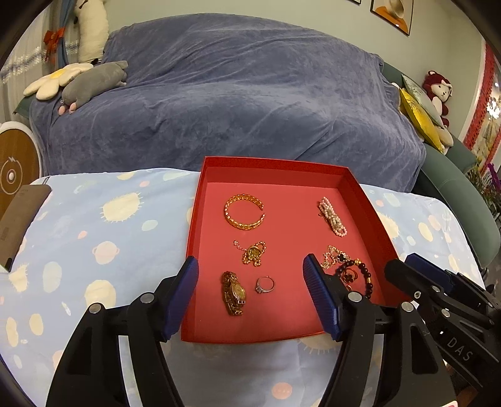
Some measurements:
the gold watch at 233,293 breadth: 0.023 m
